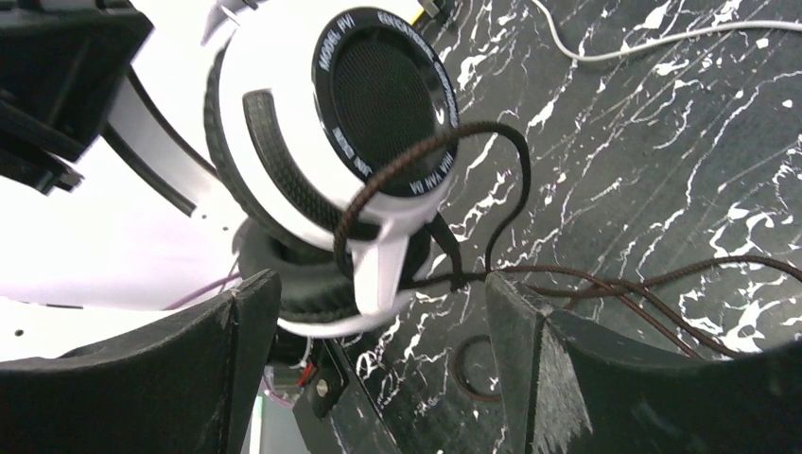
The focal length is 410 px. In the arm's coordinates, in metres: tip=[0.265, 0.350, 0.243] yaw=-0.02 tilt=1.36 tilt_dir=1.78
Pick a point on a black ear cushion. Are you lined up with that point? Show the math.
Black ear cushion: at (229, 177)
Where the gripper would land if lowered vertically: (397, 284)
Error right in the image ~ -0.013 m
Error up in the image ~ 0.027 m
Image right, in the arm's axes = (cos(yaw), sin(yaw)) = (cos(-0.02), sin(-0.02)) = (1.000, -0.020)
Image up, in the arm's axes = (-sin(yaw), cos(yaw)) = (0.020, 1.000)
Move = error right * image right + error up * image up = -0.013 * (1.000, -0.020) + 0.027 * (0.020, 1.000) = (-0.012, 0.027) m
Goal = tip + move = (0.265, 0.350) + (-0.012, 0.027) = (0.253, 0.377) m
Length of the move = sqrt((-0.012)**2 + 0.027**2) = 0.030 m
Lined up (within 0.02 m)? 0.030 >= 0.02, so no
